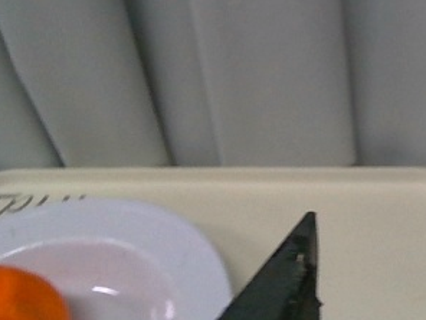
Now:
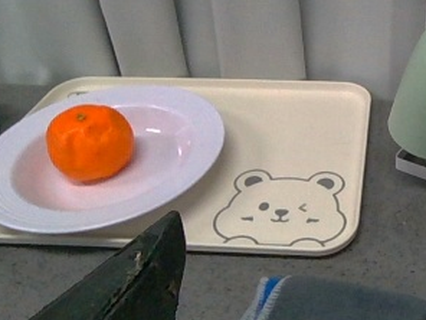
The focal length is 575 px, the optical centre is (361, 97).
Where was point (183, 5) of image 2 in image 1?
[154, 59]
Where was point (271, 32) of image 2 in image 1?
[299, 100]
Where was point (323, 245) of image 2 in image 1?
out of view
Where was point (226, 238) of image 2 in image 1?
out of view
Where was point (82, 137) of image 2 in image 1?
out of view
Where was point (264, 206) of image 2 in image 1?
out of view
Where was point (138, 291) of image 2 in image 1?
on the gripper
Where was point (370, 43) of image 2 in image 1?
out of view
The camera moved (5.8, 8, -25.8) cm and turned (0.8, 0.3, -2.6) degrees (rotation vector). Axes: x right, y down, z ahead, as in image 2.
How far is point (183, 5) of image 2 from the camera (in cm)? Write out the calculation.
In image 1: (154, 59)
Lens distortion: small
With the camera's turn undone = (154, 59) rotated by (-0.8, -0.3, 2.6) degrees = (153, 58)
Parallax in y = 58 − 5 = 53 px
Pixels from centre = 58 − 97 = -39 px
Depth = (focal length × move down − pixels from centre × move ahead) ÷ parallax = (575 × 8 − (-39) × (-25.8)) ÷ 53 = (4600 − 1006.2) ÷ 53 = 3593.8 ÷ 53 = 67.8 cm
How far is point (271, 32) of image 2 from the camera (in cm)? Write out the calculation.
In image 1: (299, 100)
Lens distortion: small
With the camera's turn undone = (299, 100) rotated by (-0.8, -0.3, 2.6) degrees = (296, 105)
Parallax in y = 105 − 32 = 73 px
Pixels from centre = 105 − 97 = 8 px
Depth = (focal length × move down − pixels from centre × move ahead) ÷ parallax = (575 × 8 − 8 × (-25.8)) ÷ 73 = (4600 − (-206.4)) ÷ 73 = 4806.4 ÷ 73 = 65.8 cm
